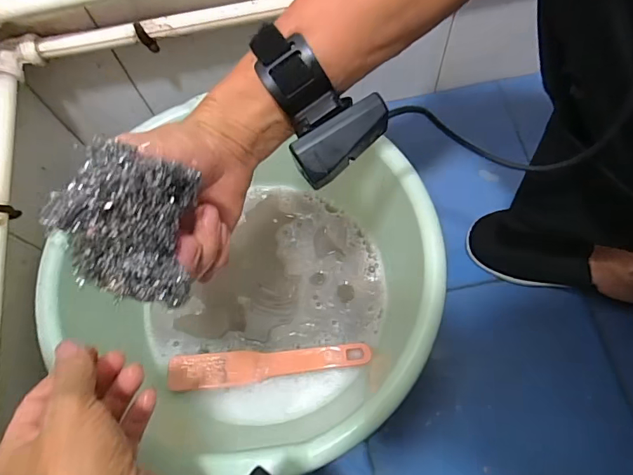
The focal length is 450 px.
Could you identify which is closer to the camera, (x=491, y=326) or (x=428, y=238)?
(x=428, y=238)

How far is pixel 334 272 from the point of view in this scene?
21.90 inches

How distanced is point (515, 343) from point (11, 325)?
1.774ft

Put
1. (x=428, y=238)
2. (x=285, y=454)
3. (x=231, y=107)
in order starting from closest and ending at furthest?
(x=231, y=107) < (x=285, y=454) < (x=428, y=238)

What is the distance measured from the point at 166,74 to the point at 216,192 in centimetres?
32.1

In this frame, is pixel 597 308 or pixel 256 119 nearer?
pixel 256 119

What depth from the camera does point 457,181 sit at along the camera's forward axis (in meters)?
0.587

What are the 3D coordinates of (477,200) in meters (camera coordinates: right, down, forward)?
(0.212, -0.048, 0.581)

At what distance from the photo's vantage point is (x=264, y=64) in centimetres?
27.4

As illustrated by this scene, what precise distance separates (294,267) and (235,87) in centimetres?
31.4

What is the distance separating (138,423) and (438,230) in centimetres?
29.6

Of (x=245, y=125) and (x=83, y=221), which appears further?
(x=245, y=125)

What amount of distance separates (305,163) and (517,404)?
1.321 feet

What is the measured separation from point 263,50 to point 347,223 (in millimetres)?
324

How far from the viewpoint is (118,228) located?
220mm

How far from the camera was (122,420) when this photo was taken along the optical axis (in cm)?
31.7

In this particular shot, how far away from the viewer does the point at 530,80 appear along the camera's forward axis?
634 millimetres

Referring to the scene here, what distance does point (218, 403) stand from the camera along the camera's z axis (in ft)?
1.619

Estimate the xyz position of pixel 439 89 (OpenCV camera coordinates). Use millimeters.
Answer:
(189, -226, 679)

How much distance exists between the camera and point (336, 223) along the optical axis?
0.582 metres

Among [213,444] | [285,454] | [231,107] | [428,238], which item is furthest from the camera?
[213,444]

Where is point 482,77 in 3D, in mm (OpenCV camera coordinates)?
(249, -240, 664)

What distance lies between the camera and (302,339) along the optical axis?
528 mm
